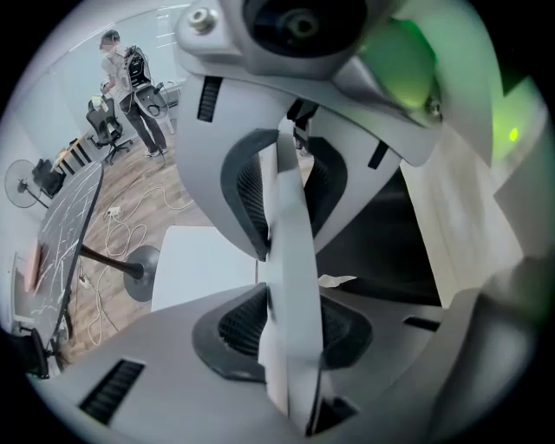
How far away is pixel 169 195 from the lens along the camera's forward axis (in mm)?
1008

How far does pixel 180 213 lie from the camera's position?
94.3 cm

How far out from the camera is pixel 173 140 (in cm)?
144.9

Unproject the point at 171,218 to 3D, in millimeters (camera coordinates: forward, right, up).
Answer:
(914, -893, 26)

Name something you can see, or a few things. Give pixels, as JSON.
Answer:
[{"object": "thin white backrest", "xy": [290, 261]}]

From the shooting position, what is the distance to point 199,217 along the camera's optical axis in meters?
0.951

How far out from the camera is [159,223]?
0.882 m

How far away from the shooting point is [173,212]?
0.940 meters

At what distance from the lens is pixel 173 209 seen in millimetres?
950

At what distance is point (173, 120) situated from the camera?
175.8 cm
